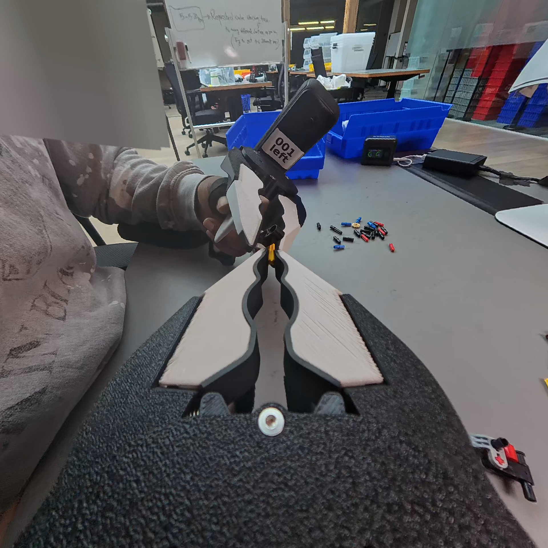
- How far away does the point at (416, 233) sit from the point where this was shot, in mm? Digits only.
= 350
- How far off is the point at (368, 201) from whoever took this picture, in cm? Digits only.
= 43.8
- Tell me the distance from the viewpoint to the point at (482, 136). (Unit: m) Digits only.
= 3.188
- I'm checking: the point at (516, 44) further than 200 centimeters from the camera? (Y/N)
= Y
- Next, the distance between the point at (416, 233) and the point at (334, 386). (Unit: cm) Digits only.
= 36.1
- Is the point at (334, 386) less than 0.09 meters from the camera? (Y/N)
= Y
